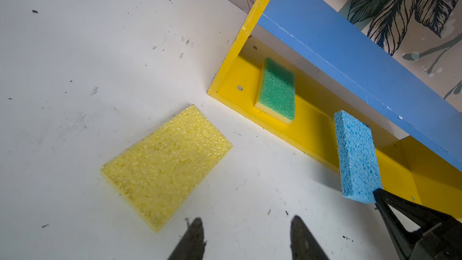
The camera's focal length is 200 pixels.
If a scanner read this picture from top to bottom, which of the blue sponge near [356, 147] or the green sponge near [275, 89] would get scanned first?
the green sponge
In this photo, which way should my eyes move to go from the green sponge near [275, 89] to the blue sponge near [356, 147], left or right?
right
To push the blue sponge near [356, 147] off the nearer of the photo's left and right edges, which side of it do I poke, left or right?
left
